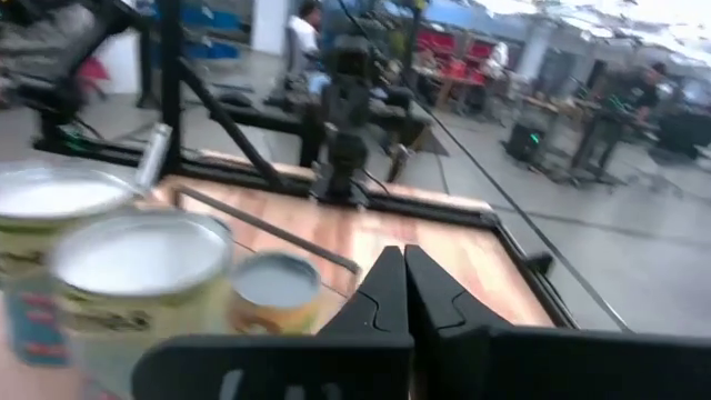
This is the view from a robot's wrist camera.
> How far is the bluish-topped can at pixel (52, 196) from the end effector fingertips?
~18.4 centimetres
